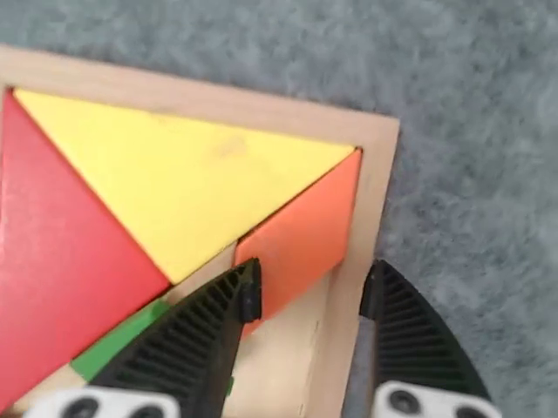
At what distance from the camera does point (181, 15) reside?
11.6cm

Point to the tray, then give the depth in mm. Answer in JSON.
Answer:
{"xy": [219, 97], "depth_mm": 112}

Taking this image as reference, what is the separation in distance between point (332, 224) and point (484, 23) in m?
0.082

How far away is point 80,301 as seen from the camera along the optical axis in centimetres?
11.7

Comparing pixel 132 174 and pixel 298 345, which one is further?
pixel 298 345

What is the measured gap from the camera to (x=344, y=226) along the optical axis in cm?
12.6

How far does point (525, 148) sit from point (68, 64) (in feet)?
0.483

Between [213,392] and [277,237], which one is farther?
[277,237]

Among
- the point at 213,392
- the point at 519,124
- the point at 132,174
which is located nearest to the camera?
the point at 213,392

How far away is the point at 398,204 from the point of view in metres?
0.135

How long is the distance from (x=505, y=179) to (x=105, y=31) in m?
0.138

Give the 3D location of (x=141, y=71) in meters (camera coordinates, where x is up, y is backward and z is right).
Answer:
(0.038, -0.108, -0.040)

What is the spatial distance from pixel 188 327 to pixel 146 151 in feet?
0.169

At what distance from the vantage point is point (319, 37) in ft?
0.401

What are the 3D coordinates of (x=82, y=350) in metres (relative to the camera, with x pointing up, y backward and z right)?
(-0.043, -0.120, -0.062)

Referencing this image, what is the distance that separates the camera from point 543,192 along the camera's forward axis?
14.3cm

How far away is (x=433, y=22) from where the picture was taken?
12.6 cm

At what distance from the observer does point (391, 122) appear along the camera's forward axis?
122 mm

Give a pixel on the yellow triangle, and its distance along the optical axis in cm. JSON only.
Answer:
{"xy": [174, 165], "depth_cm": 11.4}
